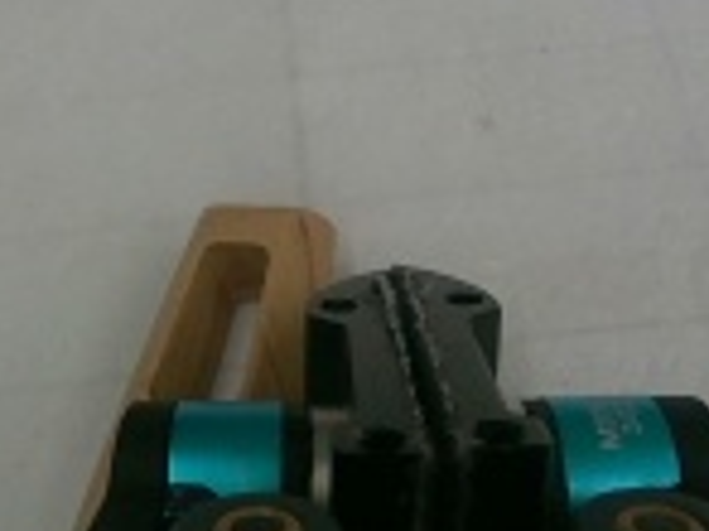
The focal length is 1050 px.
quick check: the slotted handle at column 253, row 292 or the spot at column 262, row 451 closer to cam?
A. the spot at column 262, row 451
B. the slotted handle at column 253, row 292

A

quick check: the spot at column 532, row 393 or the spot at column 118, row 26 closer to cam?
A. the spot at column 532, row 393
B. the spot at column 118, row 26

A

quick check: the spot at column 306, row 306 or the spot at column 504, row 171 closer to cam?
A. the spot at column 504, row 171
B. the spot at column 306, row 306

B

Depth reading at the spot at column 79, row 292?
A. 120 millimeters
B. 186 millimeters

A

